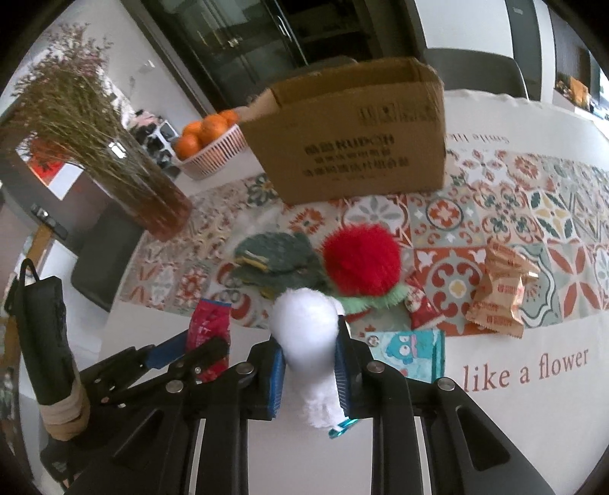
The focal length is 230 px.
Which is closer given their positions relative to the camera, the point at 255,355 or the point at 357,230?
the point at 255,355

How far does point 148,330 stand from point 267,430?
287 mm

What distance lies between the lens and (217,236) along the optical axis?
15.14 inches

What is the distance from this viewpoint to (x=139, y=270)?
0.450 m

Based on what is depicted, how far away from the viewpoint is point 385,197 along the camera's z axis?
0.975ft

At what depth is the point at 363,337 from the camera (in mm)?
214

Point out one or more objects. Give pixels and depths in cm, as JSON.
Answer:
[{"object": "teal cartoon packet", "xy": [411, 350], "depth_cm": 17.1}, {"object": "small red packet", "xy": [418, 308], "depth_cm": 19.4}, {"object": "white plush toy", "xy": [308, 342], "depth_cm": 10.0}, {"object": "open cardboard box", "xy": [353, 140], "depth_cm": 23.0}]

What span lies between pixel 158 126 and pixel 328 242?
1.873m

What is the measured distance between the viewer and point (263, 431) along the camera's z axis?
0.650ft

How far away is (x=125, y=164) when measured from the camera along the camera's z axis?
1.010 feet

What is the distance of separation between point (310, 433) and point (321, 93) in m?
0.447

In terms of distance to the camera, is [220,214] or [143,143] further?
[143,143]

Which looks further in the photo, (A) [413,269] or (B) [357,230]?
(A) [413,269]

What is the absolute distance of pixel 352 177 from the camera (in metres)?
0.279

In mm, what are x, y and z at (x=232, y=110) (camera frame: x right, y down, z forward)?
(-223, -446, 562)

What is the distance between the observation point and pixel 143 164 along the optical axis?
0.346 metres

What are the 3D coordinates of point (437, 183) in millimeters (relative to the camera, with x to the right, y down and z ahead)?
(166, -101, 255)

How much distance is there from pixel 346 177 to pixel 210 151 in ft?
1.207
